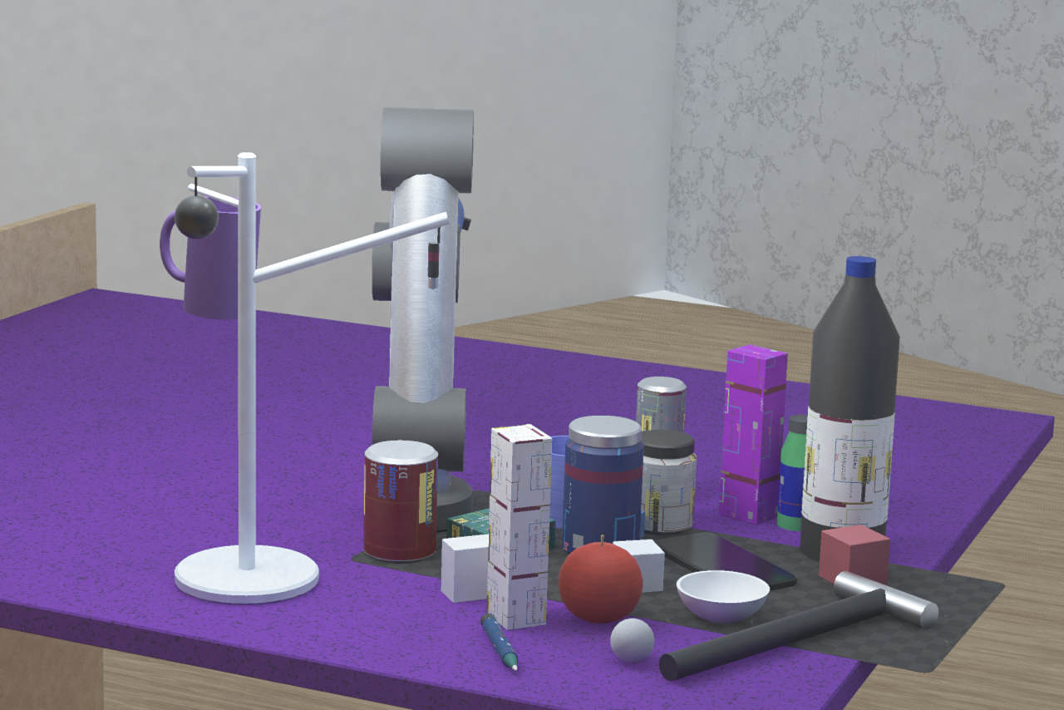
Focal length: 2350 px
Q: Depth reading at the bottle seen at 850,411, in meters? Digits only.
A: 2.37
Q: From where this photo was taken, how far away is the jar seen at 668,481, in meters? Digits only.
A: 2.46
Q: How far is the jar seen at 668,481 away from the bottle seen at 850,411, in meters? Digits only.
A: 0.22
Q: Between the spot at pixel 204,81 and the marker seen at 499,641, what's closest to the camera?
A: marker seen at 499,641
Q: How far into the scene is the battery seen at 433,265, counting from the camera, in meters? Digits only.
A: 2.25
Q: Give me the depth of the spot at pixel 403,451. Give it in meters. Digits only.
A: 2.37
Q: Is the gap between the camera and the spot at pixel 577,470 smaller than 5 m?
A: yes
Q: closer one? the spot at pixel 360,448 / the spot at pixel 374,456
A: spot at pixel 374,456
